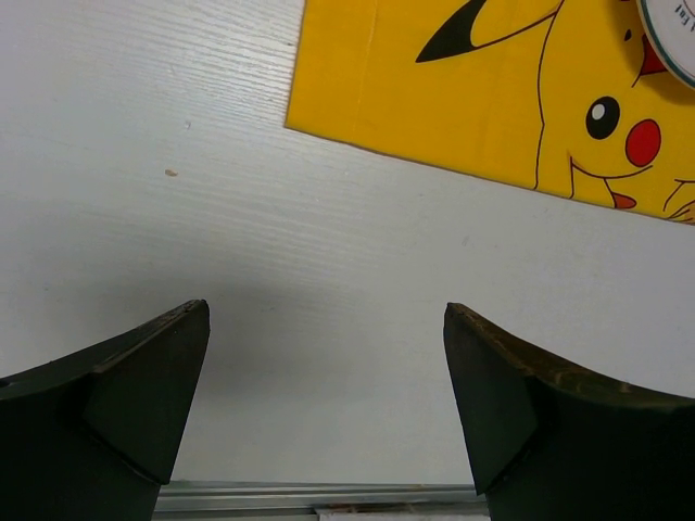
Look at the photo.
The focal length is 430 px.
Of the point at (273,370) and the point at (150,140), the camera is farther from the point at (273,370).
Of the point at (425,65) and the point at (690,255), the one nearer the lens is the point at (425,65).
Measured from the camera, the point at (66,294) is 249 mm away.
The scene depth at the point at (507,74) is 281 mm.
The point at (66,294) and the point at (273,370) sit about 135 mm from each other.
The estimated depth of the point at (507,141) from the camera is 292 mm.
A string stretched from the point at (507,74) to the point at (150,140) would measure 230 mm.
